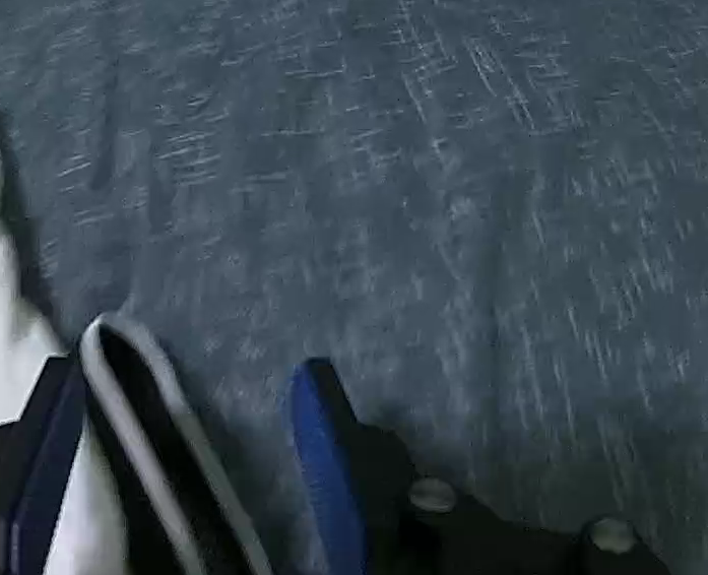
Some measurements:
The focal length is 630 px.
Prompt: Compare the depth of the spot at pixel 494,272 and the spot at pixel 310,43. Which is farther?
Response: The spot at pixel 310,43

Prompt: Compare the depth of the spot at pixel 351,512 and the spot at pixel 536,134. Which is farther?
Response: The spot at pixel 536,134

Prompt: Compare the depth of the spot at pixel 667,102 and the spot at pixel 430,305. Which is farther?
Response: The spot at pixel 667,102

Prompt: Give me the range from the camera to the spot at pixel 355,156. Measure in millimeters.
Response: 213 mm

Prompt: I need the actual distance from the spot at pixel 430,305 to the spot at pixel 351,512, not the on-screen one. Measure in millimeters.
Response: 108 mm

Prompt: The spot at pixel 494,272 to the spot at pixel 667,102, how far (millimeters)?
Response: 112 mm

Prompt: Based on this photo, what's the distance between the spot at pixel 355,156 and the spot at pixel 310,43 (millimeters)?
Response: 64 mm

